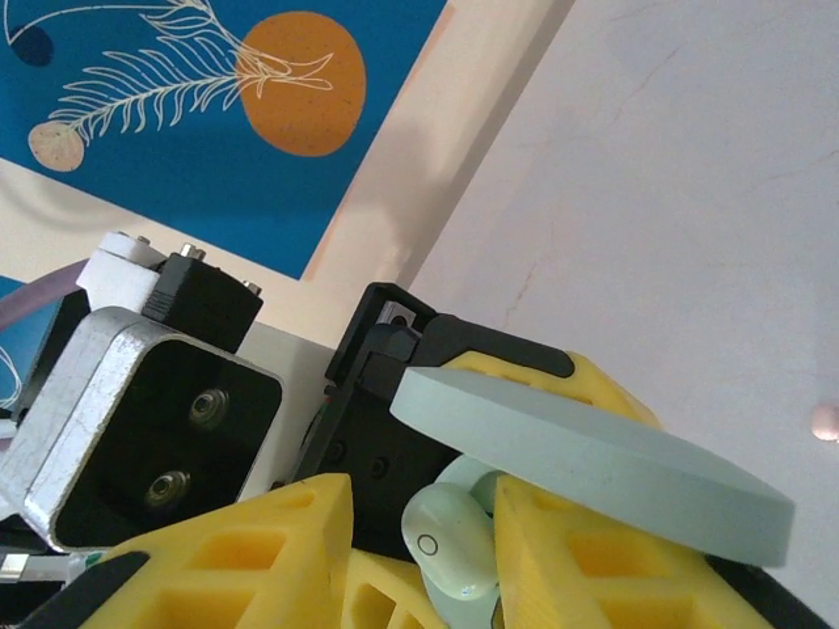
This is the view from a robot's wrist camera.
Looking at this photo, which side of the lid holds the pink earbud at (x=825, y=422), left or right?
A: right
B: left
A: right
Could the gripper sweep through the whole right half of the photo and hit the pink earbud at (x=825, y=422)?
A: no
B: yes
B: yes
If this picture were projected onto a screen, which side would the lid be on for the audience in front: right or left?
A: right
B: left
A: right
